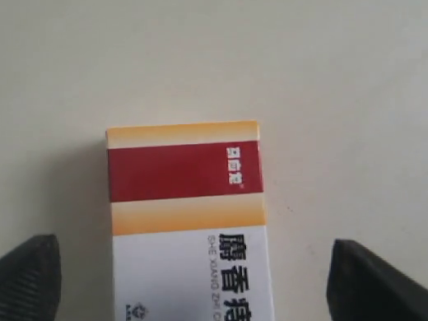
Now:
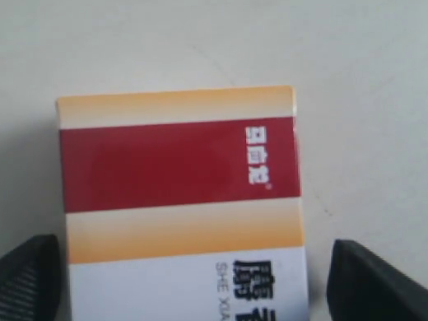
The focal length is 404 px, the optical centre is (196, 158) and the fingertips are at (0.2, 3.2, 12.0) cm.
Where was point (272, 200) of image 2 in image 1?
[244, 194]
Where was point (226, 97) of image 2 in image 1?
[214, 128]
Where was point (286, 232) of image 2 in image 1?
[253, 215]
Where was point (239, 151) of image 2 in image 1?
[223, 163]
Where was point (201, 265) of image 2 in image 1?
[198, 237]
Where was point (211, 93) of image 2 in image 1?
[204, 125]
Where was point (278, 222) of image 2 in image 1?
[248, 209]
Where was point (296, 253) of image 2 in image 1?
[260, 229]
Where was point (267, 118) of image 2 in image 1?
[241, 141]
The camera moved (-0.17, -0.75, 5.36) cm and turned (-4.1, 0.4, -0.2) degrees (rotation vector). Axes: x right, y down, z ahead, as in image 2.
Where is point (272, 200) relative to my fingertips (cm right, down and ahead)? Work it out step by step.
In image 1: (244, 194)
Lens distortion: small
With the camera's turn undone = (244, 194) rotated by (4.1, -0.4, 0.2) degrees = (241, 165)
Disparity in y = 165 - 200 = -35 px
Pixels from centre = 165 - 158 = 7 px
Depth = (focal length * move down - pixels from centre * move ahead) / disparity = (404 * (-0.75) - 7 * 5.36) / (-35) = (-303 - 37.52) / (-35) = -340.52 / (-35) = 9.7 cm
Right of the camera = (x - centre x) * depth / focal length = (272 - 196) * 9.7 / 404 = 1.8 cm
Down from the camera = (y - centre y) * depth / focal length = (200 - 158) * 9.7 / 404 = 1.0 cm
From the fingertips = (right, down, depth) - fingertips = (1.8, 1.0, 9.7) - (0.2, 3.2, 12.0) = (1.6, -2.2, -2.3) cm
Between the fingers? no
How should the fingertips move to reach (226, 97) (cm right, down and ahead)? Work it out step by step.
In image 1: (214, 128)
Lens distortion: small
With the camera's turn undone = (214, 128) rotated by (4.1, -0.4, 0.2) degrees = (211, 99)
Disparity in x = 211 - 226 = -15 px
Pixels from centre = 211 - 196 = 15 px
Depth = (focal length * move right - pixels from centre * move ahead) / disparity = (404 * (-0.17) - 15 * 5.36) / (-15) = (-68.68 - 80.4) / (-15) = -149.08 / (-15) = 9.9 cm
Right of the camera = (x - centre x) * depth / focal length = (226 - 196) * 9.9 / 404 = 0.7 cm
Down from the camera = (y - centre y) * depth / focal length = (97 - 158) * 9.9 / 404 = -1.5 cm
From the fingertips = (right, down, depth) - fingertips = (0.7, -1.5, 9.9) - (0.2, 3.2, 12.0) = (0.5, -4.7, -2.1) cm
Between the fingers? no
